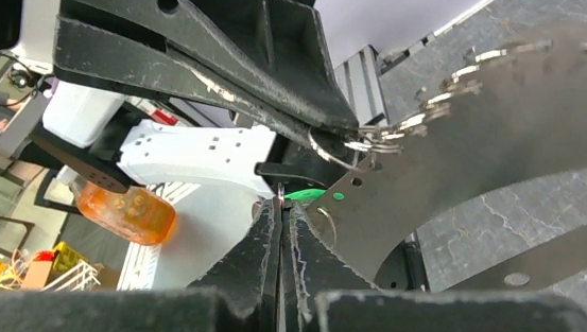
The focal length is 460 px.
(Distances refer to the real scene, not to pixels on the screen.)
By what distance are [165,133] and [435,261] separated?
0.305 metres

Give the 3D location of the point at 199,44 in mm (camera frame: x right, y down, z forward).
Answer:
(-34, -44, 162)

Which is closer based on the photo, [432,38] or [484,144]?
[484,144]

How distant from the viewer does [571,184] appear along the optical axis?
369 mm

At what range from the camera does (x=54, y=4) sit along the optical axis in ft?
0.608

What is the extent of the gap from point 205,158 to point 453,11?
43.8 cm

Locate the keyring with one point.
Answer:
[531, 145]

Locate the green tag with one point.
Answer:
(306, 193)

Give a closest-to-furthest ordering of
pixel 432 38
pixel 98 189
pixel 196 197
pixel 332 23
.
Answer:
pixel 432 38
pixel 332 23
pixel 98 189
pixel 196 197

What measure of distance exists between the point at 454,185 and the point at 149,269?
726mm

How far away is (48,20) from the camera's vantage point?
0.618 feet

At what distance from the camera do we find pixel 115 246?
10.168 ft

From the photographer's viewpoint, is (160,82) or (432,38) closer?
(160,82)

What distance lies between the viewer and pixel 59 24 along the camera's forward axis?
171 mm

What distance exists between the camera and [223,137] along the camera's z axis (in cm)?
45.2

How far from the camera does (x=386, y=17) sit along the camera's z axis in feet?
2.190

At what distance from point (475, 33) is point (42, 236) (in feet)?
14.402

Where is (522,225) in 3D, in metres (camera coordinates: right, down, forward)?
(0.188, 0.049, 0.379)

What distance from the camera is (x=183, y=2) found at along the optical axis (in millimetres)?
162
